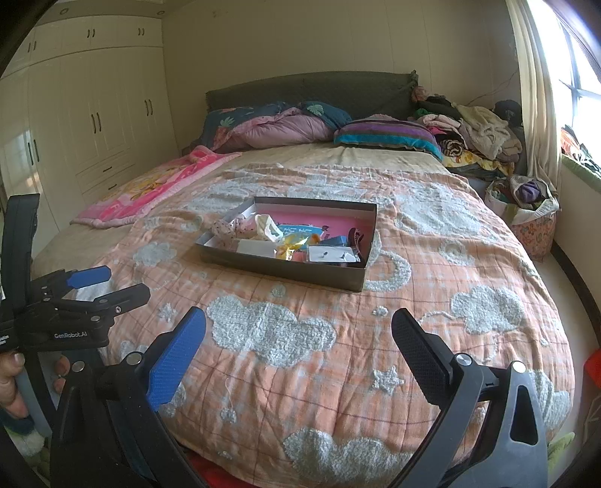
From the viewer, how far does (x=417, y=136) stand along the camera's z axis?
41.82 inches

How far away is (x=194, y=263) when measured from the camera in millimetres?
400

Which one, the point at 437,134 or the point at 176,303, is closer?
the point at 176,303

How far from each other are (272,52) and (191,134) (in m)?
1.428

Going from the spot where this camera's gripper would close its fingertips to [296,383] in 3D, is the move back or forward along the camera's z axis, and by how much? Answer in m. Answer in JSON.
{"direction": "forward", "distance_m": 0.086}

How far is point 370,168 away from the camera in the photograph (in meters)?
0.778

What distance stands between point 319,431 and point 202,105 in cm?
301.0

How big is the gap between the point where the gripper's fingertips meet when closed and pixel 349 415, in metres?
0.150

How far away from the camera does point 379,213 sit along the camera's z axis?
50.0 cm

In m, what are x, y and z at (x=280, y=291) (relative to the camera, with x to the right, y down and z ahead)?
(-0.027, 0.065, 0.329)

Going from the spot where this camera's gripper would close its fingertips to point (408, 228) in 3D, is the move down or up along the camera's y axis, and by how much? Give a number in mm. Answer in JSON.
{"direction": "up", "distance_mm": 72}

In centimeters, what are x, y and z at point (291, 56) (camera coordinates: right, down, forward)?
(-7.9, -194.0, 175.6)

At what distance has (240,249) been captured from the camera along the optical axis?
38.4 cm

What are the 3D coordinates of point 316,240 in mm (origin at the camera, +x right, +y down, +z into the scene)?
(30, -10, 395)

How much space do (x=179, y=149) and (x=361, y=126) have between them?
2518 millimetres

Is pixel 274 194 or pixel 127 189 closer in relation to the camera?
pixel 274 194

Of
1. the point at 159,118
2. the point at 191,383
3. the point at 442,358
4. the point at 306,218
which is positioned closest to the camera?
the point at 442,358

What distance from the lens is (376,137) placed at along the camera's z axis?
1126 mm

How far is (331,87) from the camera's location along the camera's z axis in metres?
1.748

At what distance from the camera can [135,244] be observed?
0.496 metres

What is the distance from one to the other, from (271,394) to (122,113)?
287.2cm

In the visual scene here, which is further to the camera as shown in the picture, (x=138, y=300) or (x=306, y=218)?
(x=306, y=218)

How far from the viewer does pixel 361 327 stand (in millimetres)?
267

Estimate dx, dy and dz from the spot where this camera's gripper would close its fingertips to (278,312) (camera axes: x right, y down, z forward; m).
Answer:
(-0.028, 0.052, 0.171)

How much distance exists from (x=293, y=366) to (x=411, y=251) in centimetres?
27.3

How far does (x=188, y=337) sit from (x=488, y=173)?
1.888m

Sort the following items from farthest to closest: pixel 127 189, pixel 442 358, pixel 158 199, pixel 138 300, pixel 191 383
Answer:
pixel 127 189
pixel 158 199
pixel 191 383
pixel 138 300
pixel 442 358
